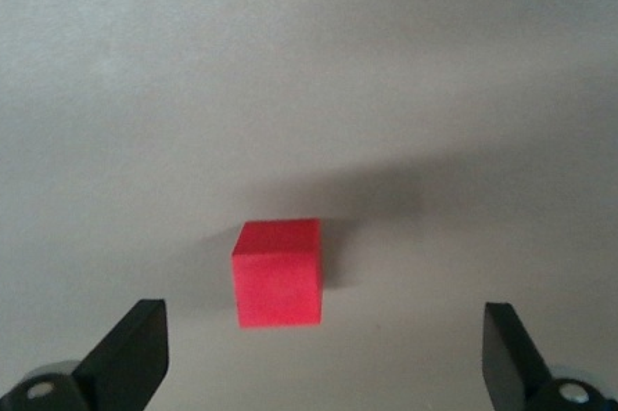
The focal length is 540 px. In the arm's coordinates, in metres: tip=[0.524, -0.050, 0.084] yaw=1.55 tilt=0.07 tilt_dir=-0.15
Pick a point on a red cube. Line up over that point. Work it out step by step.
Red cube: pixel (277, 255)
Going straight down, the gripper lands at: (339, 243)
Gap right in the picture ≈ -0.021 m
Gap up in the picture ≈ 0.011 m, after correcting for the viewing angle (in raw pixels, the point is below the landing spot)
Picture right, in the arm's axes = (cos(yaw), sin(yaw)) = (cos(1.55), sin(1.55)) = (0.021, 1.000)
Picture up, in the arm's axes = (-sin(yaw), cos(yaw)) = (-1.000, 0.021)
Move = gap right × picture right + gap up × picture up = -0.021 × (0.021, 1.000) + 0.011 × (-1.000, 0.021) = (-0.011, -0.021) m
Goal = tip + move = (0.524, -0.050) + (-0.011, -0.021) = (0.513, -0.071) m
Distance to move = √((-0.011)² + (-0.021)²) = 0.024 m
Lined up to begin with (within 0.02 m)? 0.024 ≥ 0.02, so no
